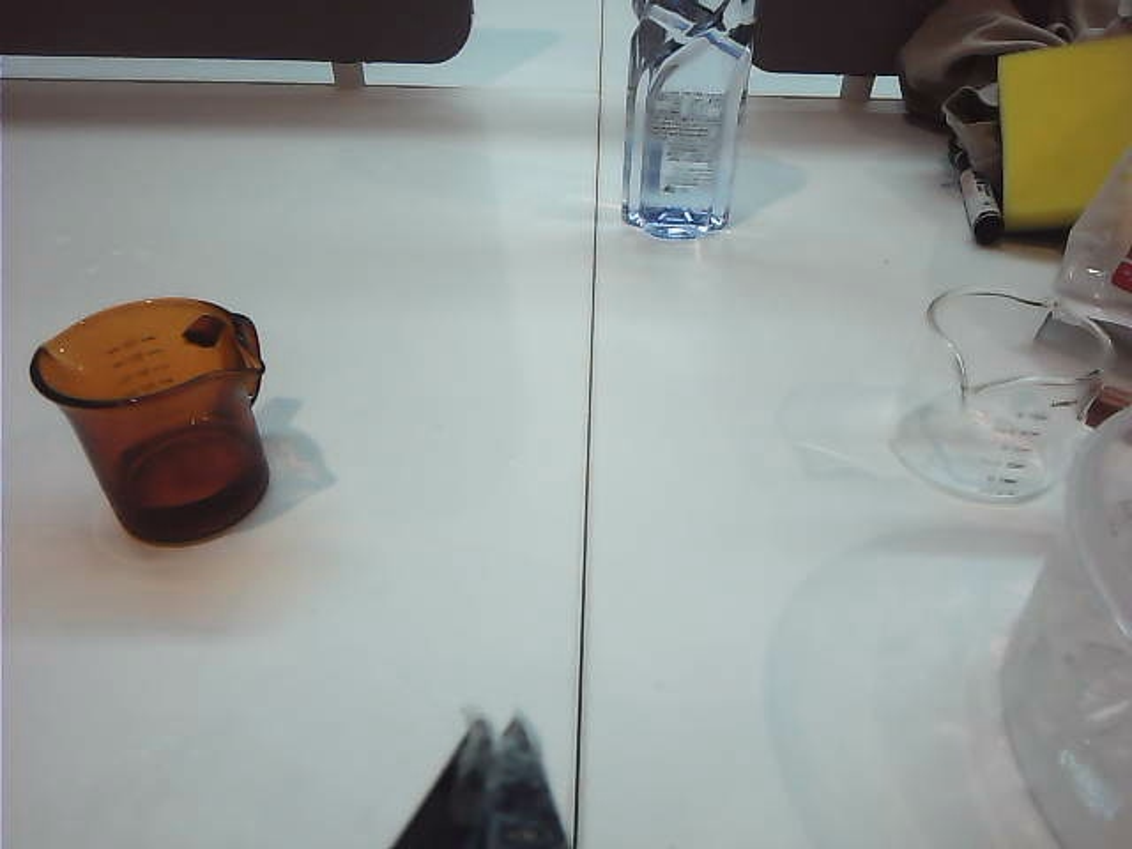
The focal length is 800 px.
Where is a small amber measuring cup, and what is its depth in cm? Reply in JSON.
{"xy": [154, 428], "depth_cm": 23.5}
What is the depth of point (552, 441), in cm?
31.1
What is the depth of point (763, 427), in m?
0.320
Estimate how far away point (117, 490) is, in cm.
25.0
